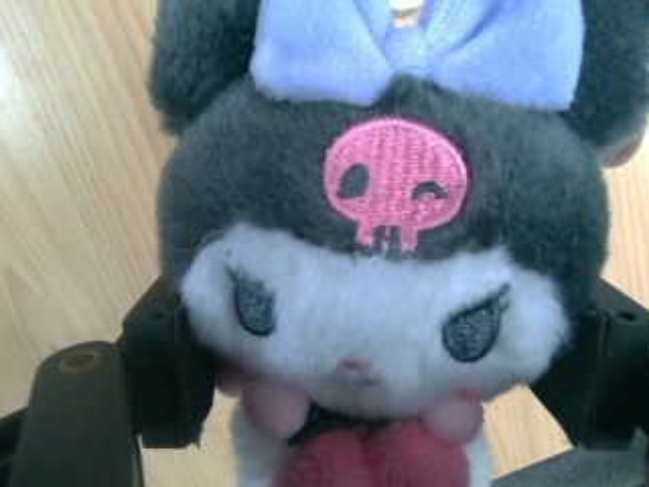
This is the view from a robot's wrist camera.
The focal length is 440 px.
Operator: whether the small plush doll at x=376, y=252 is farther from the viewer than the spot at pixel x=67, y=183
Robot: No.
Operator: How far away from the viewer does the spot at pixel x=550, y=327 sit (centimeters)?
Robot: Estimated at 6.8 centimeters.
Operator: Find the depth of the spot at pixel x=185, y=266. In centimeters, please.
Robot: The camera is 6.9 centimeters from the spot at pixel x=185, y=266.
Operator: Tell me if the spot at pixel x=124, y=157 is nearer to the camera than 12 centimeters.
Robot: No.
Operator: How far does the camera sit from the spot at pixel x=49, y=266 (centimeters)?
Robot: About 28.0 centimeters.
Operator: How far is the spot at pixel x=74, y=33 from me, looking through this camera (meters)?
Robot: The camera is 0.251 meters from the spot at pixel x=74, y=33.
